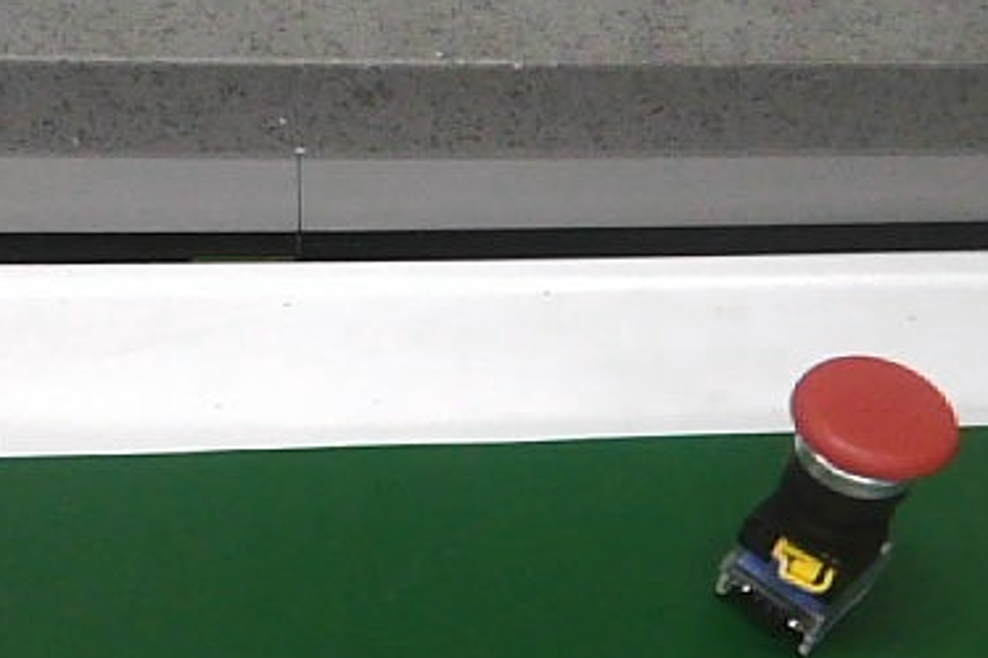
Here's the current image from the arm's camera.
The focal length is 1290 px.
- How far off is the red button from whoever took this picture? Measure in cm. A rough figure will do.
- Somewhere near 30cm.
- Exceeds 2cm in width: the red button?
- yes
